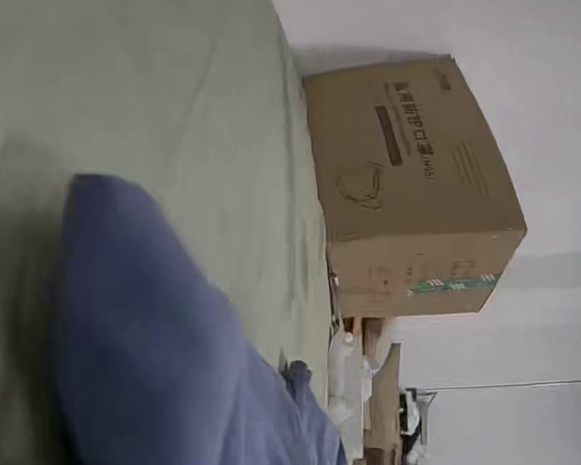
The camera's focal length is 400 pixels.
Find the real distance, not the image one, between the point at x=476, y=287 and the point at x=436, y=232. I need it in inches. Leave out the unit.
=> 13.7
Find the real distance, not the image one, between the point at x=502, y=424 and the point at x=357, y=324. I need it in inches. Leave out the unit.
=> 82.9
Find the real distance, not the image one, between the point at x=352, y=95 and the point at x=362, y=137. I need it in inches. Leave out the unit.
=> 6.7
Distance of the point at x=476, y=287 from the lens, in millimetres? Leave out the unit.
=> 1112
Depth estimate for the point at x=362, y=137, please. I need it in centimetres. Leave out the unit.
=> 105.1
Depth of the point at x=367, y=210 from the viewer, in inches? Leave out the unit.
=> 37.0
